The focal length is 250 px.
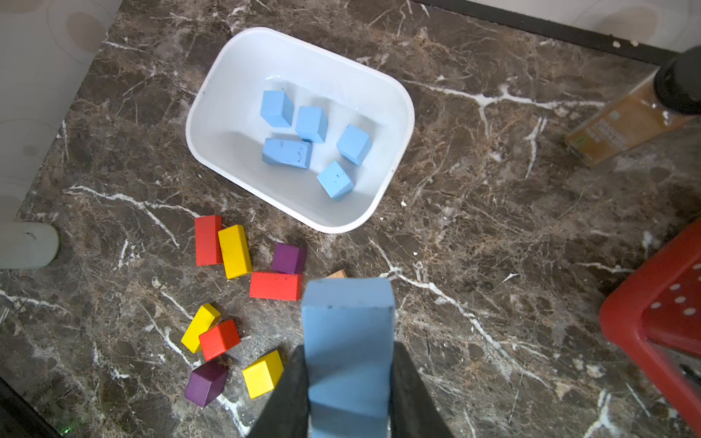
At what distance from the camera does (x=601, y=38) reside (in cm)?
29.7

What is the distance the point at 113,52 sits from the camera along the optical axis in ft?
1.34

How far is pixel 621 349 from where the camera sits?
0.797 ft

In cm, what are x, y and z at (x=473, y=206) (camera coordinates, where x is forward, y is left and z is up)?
(28.4, -14.3, 1.1)

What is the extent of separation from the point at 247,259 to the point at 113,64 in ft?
1.31

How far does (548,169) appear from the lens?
0.28 meters

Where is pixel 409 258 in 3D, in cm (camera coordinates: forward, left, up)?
(28.8, -7.1, -4.5)

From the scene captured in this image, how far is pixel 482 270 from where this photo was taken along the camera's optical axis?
273 millimetres

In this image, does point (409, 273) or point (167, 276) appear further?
point (167, 276)

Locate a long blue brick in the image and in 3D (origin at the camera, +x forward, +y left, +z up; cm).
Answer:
(347,315), at (7.3, 0.0, -2.7)

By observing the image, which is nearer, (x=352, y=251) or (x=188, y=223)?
(x=352, y=251)

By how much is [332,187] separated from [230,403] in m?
0.28

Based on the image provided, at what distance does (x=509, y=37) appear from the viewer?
0.30m

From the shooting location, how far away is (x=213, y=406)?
12.06 inches

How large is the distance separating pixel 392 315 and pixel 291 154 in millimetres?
274

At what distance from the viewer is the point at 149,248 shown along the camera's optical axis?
1.148 ft

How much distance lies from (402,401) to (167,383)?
390 mm

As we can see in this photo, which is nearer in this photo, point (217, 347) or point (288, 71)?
point (217, 347)

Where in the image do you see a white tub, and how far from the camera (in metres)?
(242, 64), 0.311 metres
